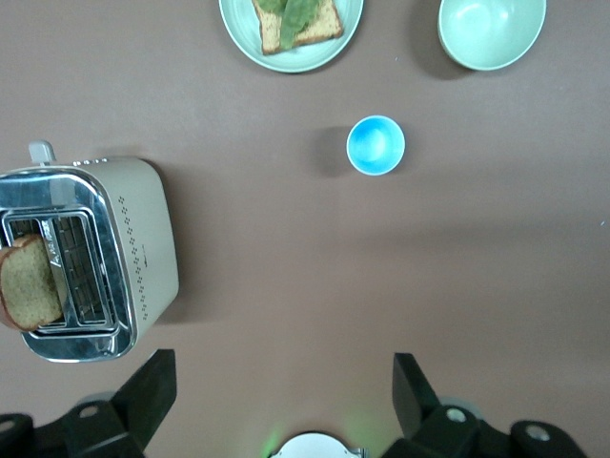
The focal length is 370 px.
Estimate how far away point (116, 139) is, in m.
0.577
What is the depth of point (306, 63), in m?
0.530
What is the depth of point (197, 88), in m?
0.554
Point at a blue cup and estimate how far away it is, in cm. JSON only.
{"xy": [376, 140], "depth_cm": 55.9}
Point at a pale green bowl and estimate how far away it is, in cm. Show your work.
Location: (486, 33)
Edge pixels: (439, 35), (538, 35)
Apparent span = 538 - 439 = 99 px
Real span ≈ 12.5 cm
Depth = focal length · real span / apparent span = 370 · 12.5 / 99 = 46.7 cm
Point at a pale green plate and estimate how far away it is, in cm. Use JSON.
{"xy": [238, 21], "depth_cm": 51.9}
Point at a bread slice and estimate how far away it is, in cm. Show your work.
Location: (30, 304)
Edge pixels: (12, 245), (35, 329)
Apparent span = √((35 - 12)² + (329 - 245)²) = 87 px
Real span ≈ 10.4 cm
Depth = focal length · real span / apparent span = 370 · 10.4 / 87 = 44.2 cm
